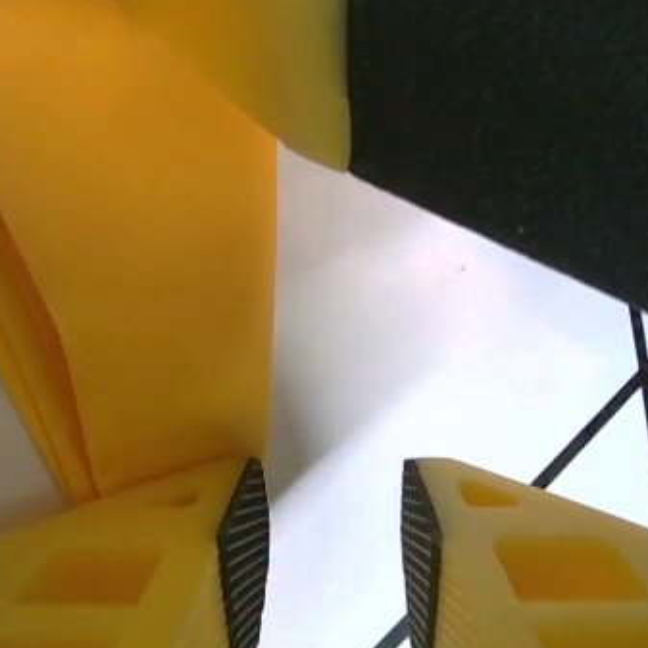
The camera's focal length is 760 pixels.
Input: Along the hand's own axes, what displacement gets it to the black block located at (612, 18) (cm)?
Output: Right by 1.4 centimetres, then up by 6.4 centimetres, then back by 2.9 centimetres.
